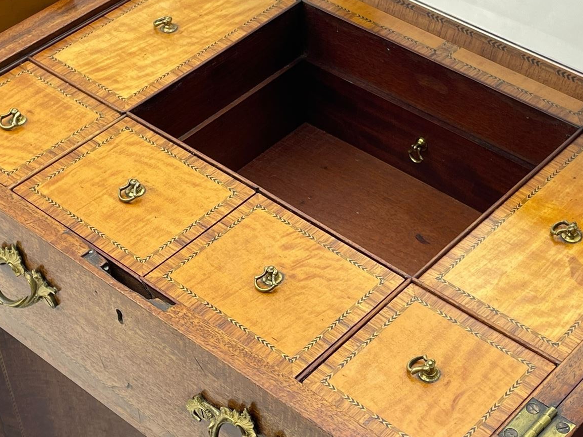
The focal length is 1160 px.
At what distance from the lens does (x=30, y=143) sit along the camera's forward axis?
4.83ft

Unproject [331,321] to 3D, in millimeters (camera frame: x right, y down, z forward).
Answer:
(43, 113, 1257)

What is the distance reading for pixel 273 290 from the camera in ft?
4.23

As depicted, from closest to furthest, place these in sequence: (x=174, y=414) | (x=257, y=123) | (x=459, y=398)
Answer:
(x=459, y=398)
(x=174, y=414)
(x=257, y=123)

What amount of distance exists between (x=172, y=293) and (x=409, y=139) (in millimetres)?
496

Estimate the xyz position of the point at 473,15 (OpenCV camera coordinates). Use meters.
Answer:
(0.23, -0.25, 1.43)

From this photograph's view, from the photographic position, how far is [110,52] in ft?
5.21

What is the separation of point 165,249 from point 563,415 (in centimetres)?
49

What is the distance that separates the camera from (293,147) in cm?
172

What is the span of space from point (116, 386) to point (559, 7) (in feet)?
2.38

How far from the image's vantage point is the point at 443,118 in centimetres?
158

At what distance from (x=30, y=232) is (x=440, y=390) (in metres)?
0.52

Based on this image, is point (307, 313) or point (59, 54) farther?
point (59, 54)

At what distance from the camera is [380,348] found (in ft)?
4.02

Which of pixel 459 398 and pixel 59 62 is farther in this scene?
pixel 59 62

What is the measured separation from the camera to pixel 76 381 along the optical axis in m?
1.58

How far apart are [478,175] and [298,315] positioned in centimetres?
44

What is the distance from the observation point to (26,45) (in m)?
1.59

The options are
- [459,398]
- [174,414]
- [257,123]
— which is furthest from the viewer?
[257,123]

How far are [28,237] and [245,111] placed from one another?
397 millimetres

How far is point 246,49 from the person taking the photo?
160cm

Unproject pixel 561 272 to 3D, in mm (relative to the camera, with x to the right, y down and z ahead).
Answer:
(303, 60, 1288)

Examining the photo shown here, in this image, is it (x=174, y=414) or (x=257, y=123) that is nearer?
(x=174, y=414)
